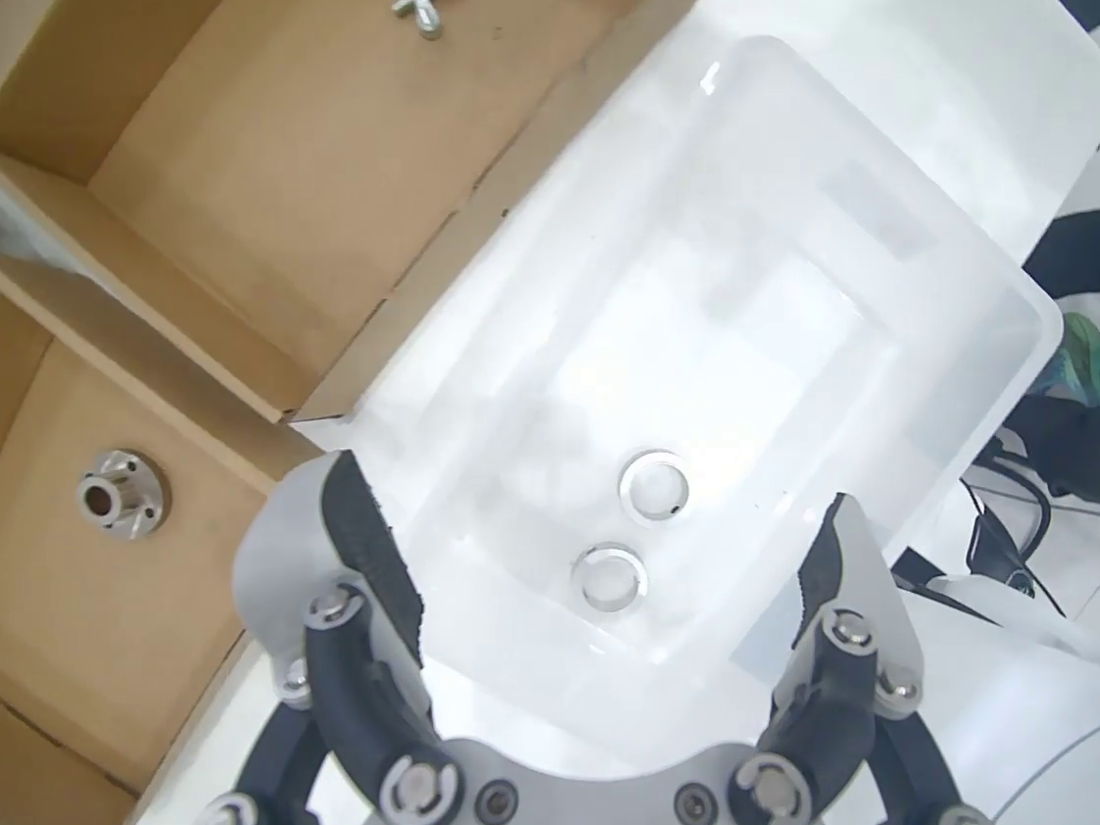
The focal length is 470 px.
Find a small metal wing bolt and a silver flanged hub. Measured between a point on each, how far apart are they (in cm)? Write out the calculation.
Small metal wing bolt: at (426, 3), depth ≈ 22.9 cm
Silver flanged hub: at (108, 495), depth ≈ 26.4 cm
Offset in the image plane ≈ 33.1 cm
Depth offset = 26.4 - 22.9 = 3.5 cm
Total distance = √(offset in the image plane² + depth offset²) = √(33.1² + 3.5²) = 33.3 cm
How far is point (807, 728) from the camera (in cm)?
7.2
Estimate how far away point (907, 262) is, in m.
0.243
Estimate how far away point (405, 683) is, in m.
0.079
